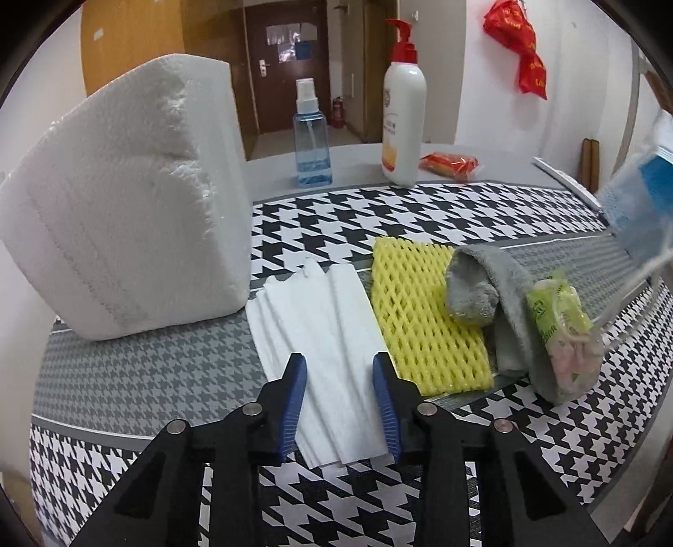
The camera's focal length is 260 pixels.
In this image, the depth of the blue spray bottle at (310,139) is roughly 9.5 inches.
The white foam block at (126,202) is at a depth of 3.4 inches.
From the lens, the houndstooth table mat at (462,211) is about 9.7 inches away.
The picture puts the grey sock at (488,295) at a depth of 4.9 inches.
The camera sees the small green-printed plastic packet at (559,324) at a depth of 4.3 inches.
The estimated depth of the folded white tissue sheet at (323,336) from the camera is 5.8 inches.
